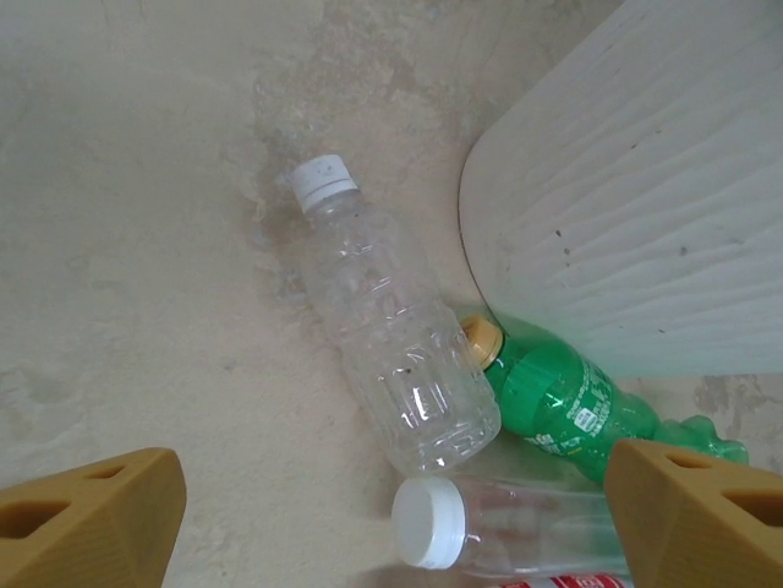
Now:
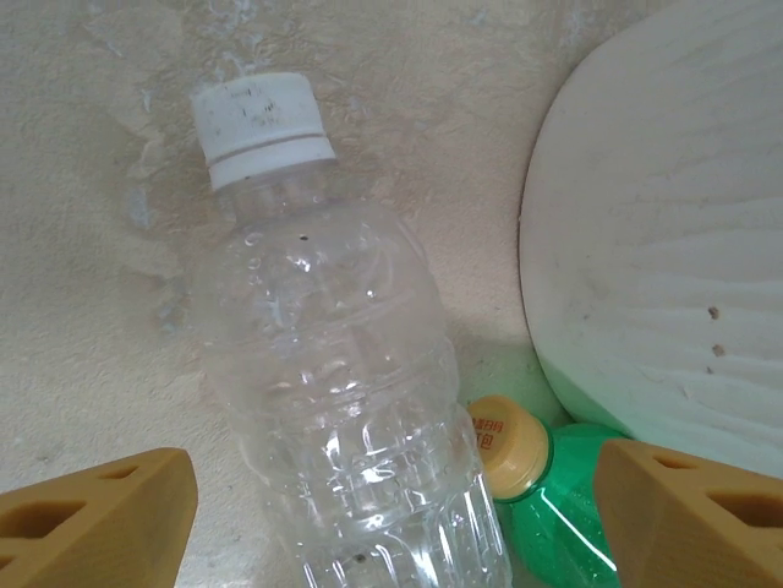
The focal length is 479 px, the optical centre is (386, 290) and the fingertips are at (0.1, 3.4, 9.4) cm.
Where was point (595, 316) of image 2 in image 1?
[512, 265]
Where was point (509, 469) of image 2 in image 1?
[479, 349]
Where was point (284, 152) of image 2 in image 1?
[338, 186]
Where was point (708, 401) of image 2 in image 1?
[574, 282]
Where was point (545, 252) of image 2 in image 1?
[478, 243]
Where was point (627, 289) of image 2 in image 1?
[521, 241]
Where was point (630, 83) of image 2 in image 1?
[498, 145]
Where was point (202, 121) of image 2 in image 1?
[299, 179]
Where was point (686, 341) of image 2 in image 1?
[553, 254]
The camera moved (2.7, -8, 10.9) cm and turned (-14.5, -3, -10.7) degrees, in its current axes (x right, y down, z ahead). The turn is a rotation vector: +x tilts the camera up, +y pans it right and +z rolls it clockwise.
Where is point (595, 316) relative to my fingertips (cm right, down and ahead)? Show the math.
In image 1: (512, 265)
Lens distortion: small
Without the rotation = (512, 265) rotated by (14.5, 3, 10.7) degrees = (559, 167)
Disparity in y = 167 - 316 = -149 px
Pixels from centre = 167 - 290 = -123 px
Depth = (focal length * move down - pixels from centre * move ahead) / disparity = (479 * (-8) - (-123) * 10.9) / (-149) = (-3832 - (-1340.7)) / (-149) = -2491.3 / (-149) = 16.7 cm
Right of the camera = (x - centre x) * depth / focal length = (595 - 386) * 16.7 / 479 = 7.3 cm
Down from the camera = (y - centre y) * depth / focal length = (316 - 290) * 16.7 / 479 = 0.9 cm
Offset = (right, down, depth) - fingertips = (7.3, 0.9, 16.7) - (0.1, 3.4, 9.4) = (7.2, -2.5, 7.3) cm
Would the fingertips close on that exact spot? no
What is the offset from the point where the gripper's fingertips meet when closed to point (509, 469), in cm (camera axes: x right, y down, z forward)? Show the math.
In image 1: (479, 349)
Lens distortion: small
Without the rotation = (479, 349) rotated by (14.5, 3, 10.7) degrees = (504, 247)
Disparity in y = 247 - 469 = -222 px
Pixels from centre = 247 - 290 = -43 px
Depth = (focal length * move down - pixels from centre * move ahead) / disparity = (479 * (-8) - (-43) * 10.9) / (-222) = (-3832 - (-468.7)) / (-222) = -3363.3 / (-222) = 15.2 cm
Right of the camera = (x - centre x) * depth / focal length = (509 - 386) * 15.2 / 479 = 3.9 cm
Down from the camera = (y - centre y) * depth / focal length = (469 - 290) * 15.2 / 479 = 5.7 cm
Offset = (right, down, depth) - fingertips = (3.9, 5.7, 15.2) - (0.1, 3.4, 9.4) = (3.8, 2.3, 5.8) cm
Would the fingertips close on that exact spot? no
